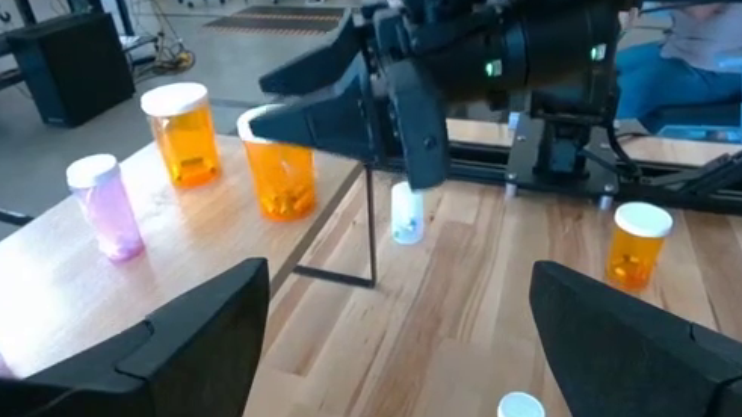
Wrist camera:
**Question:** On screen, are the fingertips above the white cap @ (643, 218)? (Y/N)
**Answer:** N.

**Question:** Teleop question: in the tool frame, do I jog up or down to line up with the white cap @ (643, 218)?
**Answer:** In the end effector's frame, pointing straight at the white cap @ (643, 218) requires the gripper to move down.

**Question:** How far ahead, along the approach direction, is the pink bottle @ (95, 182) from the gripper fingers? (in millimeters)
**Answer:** Something like 161 millimeters.

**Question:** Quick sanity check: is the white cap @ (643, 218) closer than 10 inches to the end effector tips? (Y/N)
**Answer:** N

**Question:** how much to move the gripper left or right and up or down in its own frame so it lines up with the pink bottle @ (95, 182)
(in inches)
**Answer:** The gripper should go 6.3 inches to the left and 1.1 inches down.

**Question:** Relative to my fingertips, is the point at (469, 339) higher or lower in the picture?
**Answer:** In the picture, the point at (469, 339) appears lower than the fingertips.

